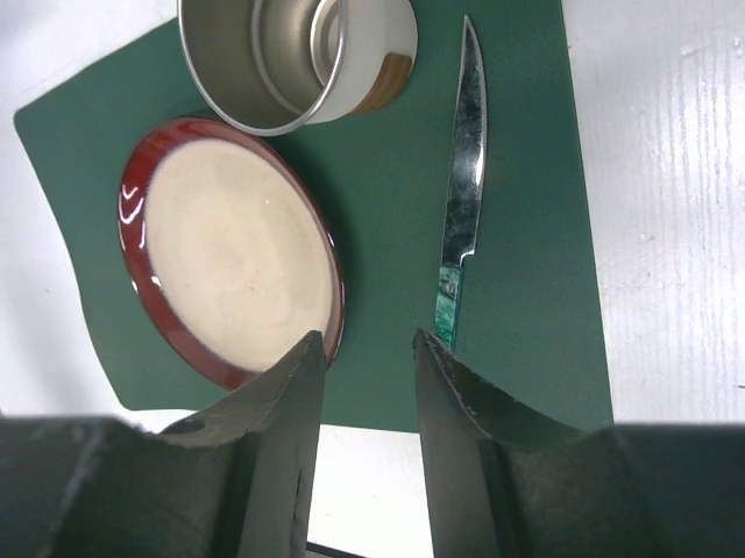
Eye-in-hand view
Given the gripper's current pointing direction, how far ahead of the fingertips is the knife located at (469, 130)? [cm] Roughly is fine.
About 12 centimetres.
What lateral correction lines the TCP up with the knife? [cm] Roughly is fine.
5 centimetres right.
